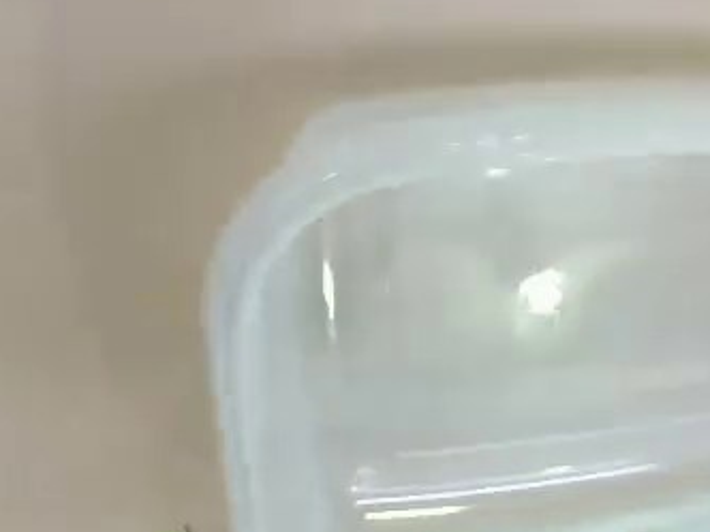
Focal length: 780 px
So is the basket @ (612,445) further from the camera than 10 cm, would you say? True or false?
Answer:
true
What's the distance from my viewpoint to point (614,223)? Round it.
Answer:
around 26 cm
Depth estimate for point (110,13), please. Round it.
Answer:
around 21 cm
